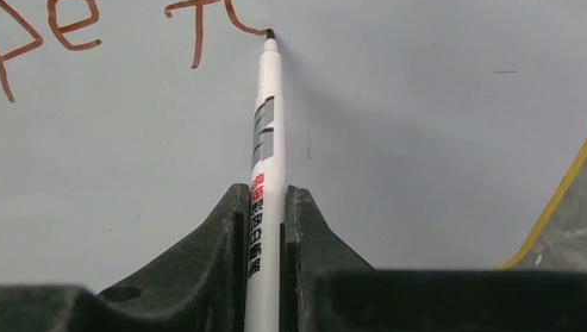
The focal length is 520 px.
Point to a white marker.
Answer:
(266, 126)

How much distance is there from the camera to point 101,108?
0.658 ft

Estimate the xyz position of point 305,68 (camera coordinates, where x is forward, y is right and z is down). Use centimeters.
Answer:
(20.5, 0.5, -3.9)

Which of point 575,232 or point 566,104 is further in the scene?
point 575,232

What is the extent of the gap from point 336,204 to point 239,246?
15.8cm

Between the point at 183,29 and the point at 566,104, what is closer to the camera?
the point at 183,29

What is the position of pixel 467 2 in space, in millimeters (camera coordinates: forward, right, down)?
(198, 68, -64)

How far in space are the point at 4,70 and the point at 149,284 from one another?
0.14 meters

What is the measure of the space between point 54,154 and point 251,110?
0.08m

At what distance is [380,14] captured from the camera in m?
0.19

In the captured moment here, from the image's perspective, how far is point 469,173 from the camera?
27.3cm

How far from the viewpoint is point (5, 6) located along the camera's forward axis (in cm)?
16.5

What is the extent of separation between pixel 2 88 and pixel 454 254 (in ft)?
0.87

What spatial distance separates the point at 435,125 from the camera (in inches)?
9.55

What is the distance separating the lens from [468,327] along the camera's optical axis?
0.109 feet

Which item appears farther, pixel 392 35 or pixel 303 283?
pixel 392 35

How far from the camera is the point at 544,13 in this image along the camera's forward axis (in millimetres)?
208

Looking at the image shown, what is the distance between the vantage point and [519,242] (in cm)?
33.2
